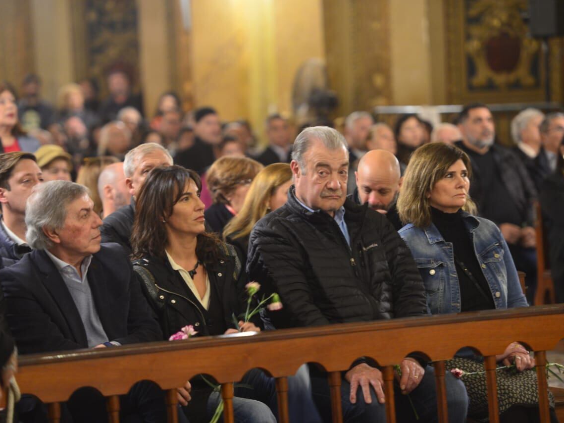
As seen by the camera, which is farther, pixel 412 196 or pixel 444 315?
pixel 412 196

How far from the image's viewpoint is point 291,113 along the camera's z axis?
21187mm

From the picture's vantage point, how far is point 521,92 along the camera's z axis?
19.6 meters

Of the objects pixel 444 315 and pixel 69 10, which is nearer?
pixel 444 315

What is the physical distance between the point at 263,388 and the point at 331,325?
37.8 inches

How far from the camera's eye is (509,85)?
19.7m

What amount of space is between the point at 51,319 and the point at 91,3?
2063cm

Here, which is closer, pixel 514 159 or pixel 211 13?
pixel 514 159

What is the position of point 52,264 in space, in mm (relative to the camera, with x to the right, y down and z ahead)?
(-875, 203, 6440)

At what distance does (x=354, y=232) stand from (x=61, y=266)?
4.00 feet

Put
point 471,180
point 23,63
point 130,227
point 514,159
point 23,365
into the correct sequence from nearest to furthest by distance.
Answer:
1. point 23,365
2. point 130,227
3. point 471,180
4. point 514,159
5. point 23,63

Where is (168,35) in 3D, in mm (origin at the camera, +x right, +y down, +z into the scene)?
(-1653, -2548, 24556)

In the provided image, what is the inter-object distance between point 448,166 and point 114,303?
1.74m

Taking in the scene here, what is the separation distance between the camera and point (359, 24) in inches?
798

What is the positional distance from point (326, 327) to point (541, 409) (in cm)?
95

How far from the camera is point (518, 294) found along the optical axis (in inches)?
290

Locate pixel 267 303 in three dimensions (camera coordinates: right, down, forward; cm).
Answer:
(-6, 37, 670)

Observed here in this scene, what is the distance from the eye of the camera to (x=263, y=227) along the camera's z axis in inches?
267

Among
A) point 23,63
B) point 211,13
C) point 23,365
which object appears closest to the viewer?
point 23,365

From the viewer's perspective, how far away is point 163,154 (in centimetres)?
862

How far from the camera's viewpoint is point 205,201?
1101 cm

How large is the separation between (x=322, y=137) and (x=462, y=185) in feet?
2.67

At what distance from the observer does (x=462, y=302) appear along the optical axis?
7259 mm
